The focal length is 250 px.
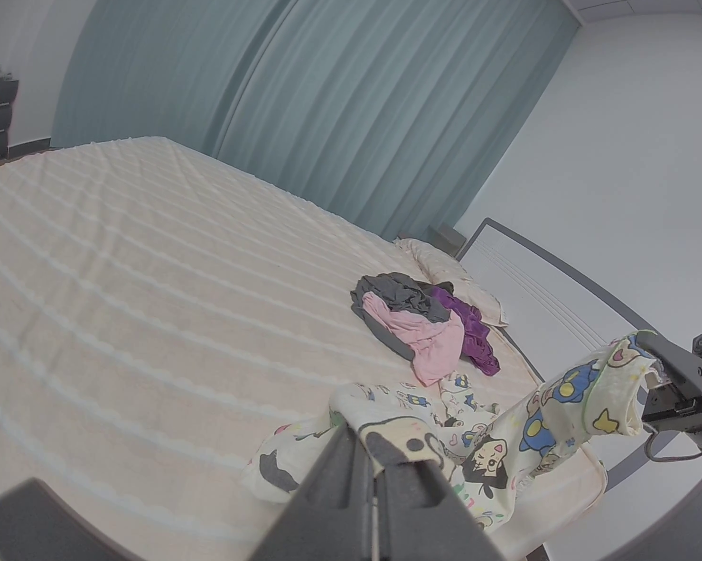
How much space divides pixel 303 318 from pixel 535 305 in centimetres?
103.4

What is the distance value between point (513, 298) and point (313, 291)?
1.011 metres

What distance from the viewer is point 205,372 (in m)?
0.288

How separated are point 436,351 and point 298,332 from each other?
0.331 meters

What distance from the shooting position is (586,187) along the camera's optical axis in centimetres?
85.0

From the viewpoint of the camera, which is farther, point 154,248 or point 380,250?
point 380,250

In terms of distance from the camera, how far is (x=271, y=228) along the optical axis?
2.564 ft

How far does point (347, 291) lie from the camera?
2.231 ft

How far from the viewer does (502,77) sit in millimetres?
1230

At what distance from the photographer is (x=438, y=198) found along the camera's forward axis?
173.5cm

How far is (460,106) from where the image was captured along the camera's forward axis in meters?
1.355

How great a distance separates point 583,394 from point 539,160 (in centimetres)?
168.8

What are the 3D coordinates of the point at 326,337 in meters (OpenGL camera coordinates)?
(-0.049, -0.111, -0.476)

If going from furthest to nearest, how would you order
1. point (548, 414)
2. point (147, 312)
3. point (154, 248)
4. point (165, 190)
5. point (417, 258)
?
point (417, 258), point (165, 190), point (154, 248), point (147, 312), point (548, 414)

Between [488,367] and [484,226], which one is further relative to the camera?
[484,226]

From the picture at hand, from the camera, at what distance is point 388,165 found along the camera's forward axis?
1514 millimetres

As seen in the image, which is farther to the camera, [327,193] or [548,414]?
[327,193]

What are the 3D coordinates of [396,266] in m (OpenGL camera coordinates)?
(0.200, 0.064, -1.077)

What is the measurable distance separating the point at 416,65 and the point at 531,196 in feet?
3.532

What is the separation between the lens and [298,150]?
142.6cm

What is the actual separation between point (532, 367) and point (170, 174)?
5.236 feet

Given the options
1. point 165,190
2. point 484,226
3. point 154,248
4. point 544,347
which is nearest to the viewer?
point 154,248

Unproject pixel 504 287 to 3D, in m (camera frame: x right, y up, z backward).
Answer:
(0.799, -0.032, -1.137)
